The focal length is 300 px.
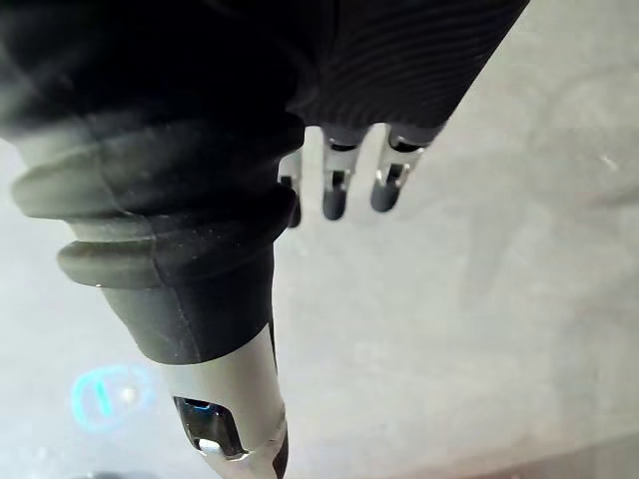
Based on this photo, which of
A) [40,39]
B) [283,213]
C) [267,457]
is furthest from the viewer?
[267,457]

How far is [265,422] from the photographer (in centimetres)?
9.2

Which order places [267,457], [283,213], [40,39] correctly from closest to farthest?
[40,39] < [283,213] < [267,457]

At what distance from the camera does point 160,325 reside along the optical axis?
0.060 meters

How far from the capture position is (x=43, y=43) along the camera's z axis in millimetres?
35

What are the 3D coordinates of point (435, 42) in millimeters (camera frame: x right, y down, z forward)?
(28, -47, 68)

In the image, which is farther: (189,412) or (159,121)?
(189,412)

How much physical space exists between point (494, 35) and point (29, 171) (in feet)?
0.319

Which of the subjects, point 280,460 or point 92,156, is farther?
point 280,460

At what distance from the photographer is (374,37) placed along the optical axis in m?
0.062

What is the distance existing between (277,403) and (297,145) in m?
0.078

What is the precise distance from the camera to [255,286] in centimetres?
6.6

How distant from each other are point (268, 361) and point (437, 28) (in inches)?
3.55

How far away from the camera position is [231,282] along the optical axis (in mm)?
60

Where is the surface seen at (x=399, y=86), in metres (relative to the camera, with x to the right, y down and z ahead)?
(0.024, -0.044, 0.082)

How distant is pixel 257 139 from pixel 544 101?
1.007 feet

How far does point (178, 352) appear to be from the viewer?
0.066 metres

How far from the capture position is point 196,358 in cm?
6.8

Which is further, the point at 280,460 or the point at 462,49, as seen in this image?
the point at 280,460

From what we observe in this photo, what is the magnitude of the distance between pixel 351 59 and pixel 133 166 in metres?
0.051

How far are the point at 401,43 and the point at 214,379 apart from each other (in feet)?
0.290

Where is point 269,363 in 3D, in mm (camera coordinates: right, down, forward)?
(-12, 32, 85)

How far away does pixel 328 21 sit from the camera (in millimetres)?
52
